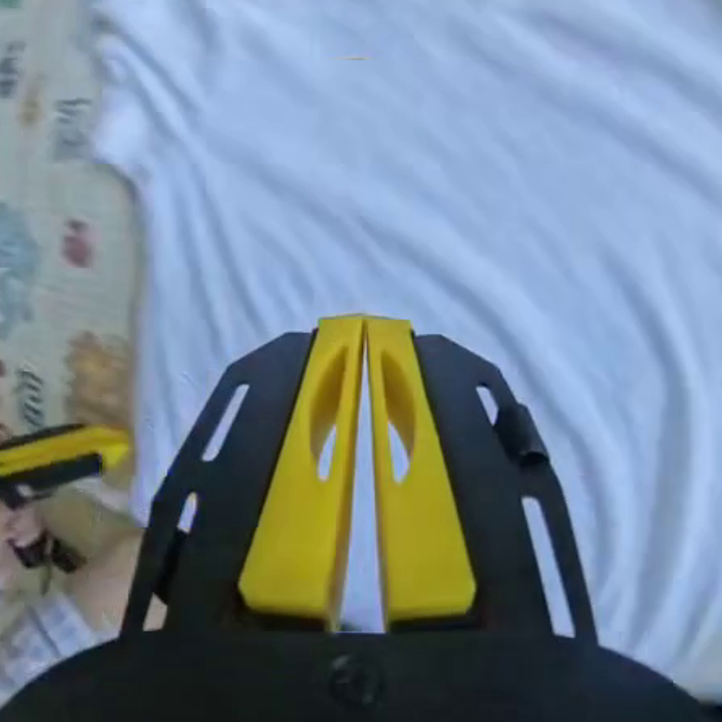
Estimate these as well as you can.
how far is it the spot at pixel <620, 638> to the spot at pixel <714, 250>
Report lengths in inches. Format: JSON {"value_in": 9.6}
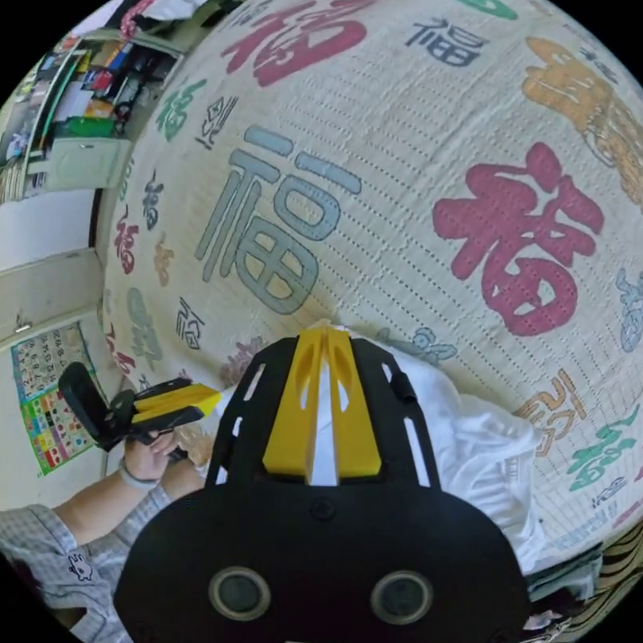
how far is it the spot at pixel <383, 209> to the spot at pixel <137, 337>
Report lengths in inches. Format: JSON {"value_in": 17.7}
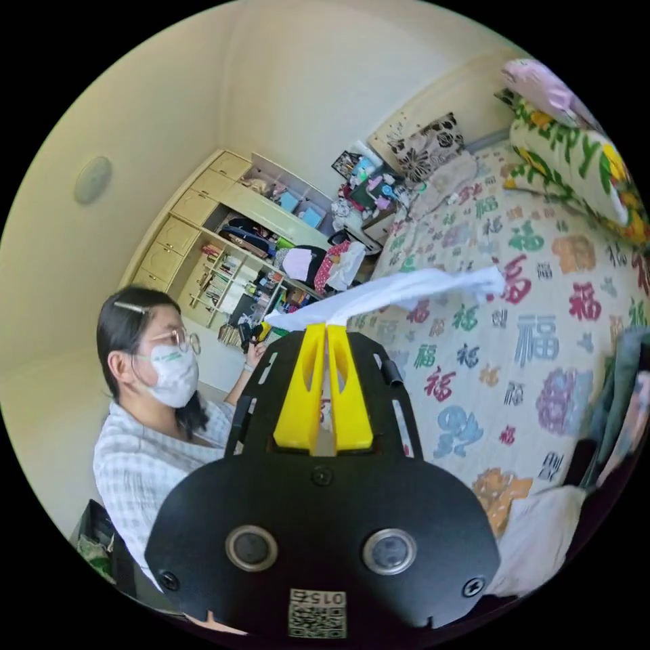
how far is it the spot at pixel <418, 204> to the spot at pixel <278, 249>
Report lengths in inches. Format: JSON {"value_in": 72.9}
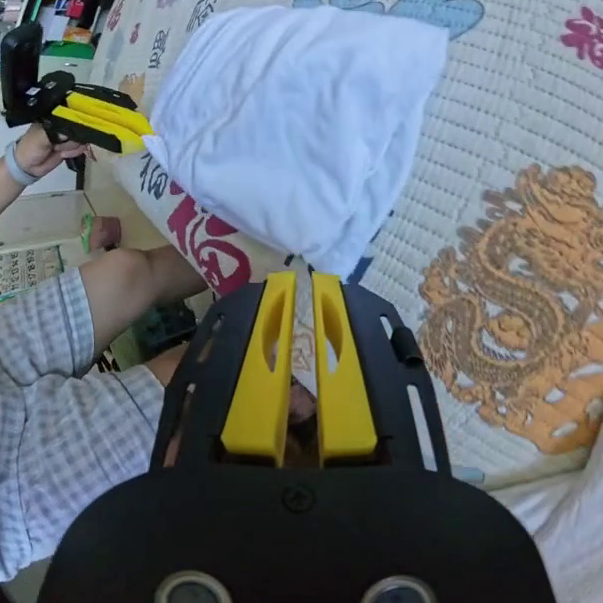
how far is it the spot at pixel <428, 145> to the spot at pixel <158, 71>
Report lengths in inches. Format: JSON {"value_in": 14.7}
